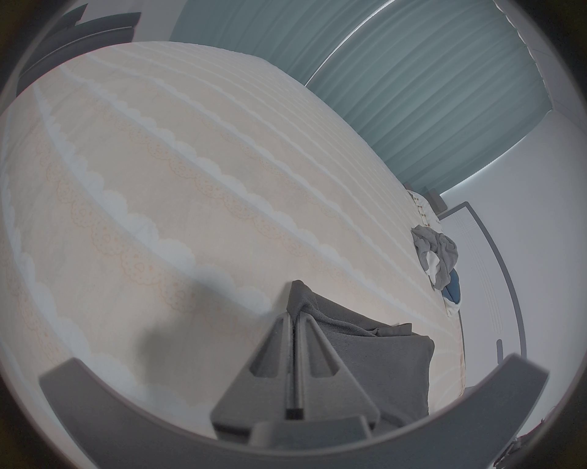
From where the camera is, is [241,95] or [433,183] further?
[433,183]

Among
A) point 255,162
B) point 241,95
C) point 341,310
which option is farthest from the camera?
point 241,95

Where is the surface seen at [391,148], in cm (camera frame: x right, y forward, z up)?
(89.3, 117.5, 78.0)

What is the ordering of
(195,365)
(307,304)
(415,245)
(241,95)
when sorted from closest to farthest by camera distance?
(195,365)
(307,304)
(241,95)
(415,245)

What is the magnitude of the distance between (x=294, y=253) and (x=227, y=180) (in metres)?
0.087

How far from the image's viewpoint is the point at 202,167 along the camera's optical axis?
0.120 m

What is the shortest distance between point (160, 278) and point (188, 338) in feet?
0.122

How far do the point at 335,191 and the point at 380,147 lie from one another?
1401mm

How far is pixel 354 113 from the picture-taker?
1058 mm

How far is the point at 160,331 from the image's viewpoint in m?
0.061

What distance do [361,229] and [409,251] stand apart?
25.8 cm

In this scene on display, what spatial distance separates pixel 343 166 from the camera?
0.323 m

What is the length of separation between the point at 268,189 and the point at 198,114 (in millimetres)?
130

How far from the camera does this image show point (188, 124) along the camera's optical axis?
12.8cm

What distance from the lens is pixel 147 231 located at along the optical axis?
0.254ft

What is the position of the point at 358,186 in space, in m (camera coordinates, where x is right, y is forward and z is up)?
(0.144, 0.323, 0.106)

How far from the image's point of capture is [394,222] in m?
0.383

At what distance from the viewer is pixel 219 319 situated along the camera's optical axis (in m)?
0.083

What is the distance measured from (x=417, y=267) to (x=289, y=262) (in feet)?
1.425

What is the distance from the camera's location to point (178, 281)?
7.9cm

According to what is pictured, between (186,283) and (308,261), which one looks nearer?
(186,283)

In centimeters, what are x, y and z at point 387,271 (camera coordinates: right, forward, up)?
(15.7, 23.5, -6.1)

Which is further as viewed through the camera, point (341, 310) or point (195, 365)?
point (341, 310)
